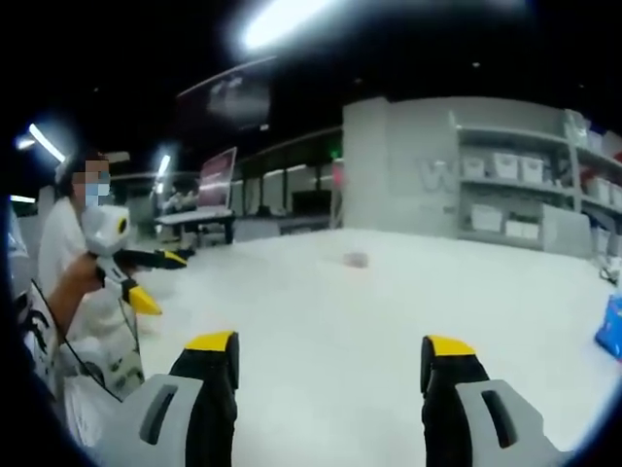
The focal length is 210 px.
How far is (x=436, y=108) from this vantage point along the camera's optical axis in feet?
7.23

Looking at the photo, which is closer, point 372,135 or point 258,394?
point 258,394

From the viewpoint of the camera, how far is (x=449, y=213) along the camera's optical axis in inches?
92.56

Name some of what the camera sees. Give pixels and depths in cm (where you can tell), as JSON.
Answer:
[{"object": "bag", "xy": [356, 261], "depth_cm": 50.6}, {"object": "white shirt", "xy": [68, 243]}]

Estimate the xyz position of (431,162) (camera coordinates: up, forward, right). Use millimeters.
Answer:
(1089, 2413, 1478)

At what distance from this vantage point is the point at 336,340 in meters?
0.21

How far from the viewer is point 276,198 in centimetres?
436.8

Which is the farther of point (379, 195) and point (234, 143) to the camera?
point (379, 195)

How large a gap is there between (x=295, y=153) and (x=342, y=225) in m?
1.99

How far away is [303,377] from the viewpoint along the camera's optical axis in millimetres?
152

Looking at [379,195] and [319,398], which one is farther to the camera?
[379,195]

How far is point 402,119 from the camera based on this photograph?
2528mm

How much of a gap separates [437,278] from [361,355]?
0.30 m

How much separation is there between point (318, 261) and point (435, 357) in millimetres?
484

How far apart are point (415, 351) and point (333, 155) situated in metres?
3.76

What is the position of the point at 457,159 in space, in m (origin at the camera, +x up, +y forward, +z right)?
(0.857, 1.682, 1.369)

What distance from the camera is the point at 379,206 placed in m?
2.81

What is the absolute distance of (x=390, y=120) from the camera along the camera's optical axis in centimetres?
260.6
